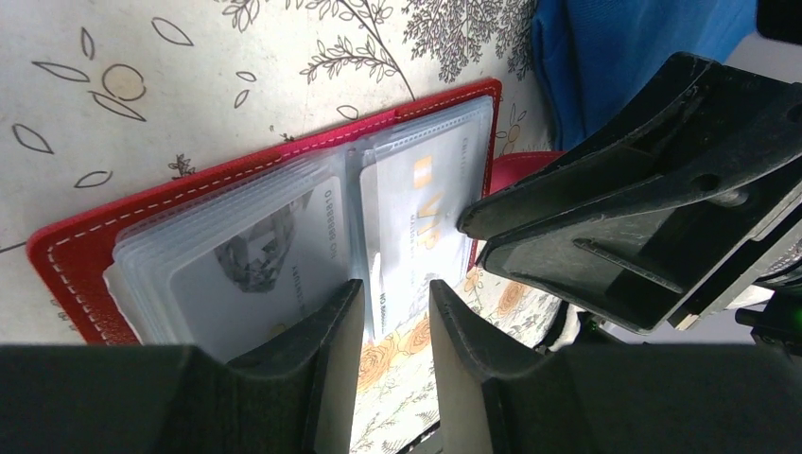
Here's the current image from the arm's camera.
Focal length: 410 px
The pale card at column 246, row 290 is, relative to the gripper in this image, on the left.
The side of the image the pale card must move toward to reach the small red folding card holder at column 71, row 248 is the left.
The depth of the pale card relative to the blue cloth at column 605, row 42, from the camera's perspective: closer.
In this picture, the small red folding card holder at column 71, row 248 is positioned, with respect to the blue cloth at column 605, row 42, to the left.
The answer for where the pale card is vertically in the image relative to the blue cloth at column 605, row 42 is down.
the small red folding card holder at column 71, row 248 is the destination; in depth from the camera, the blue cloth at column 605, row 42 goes closer
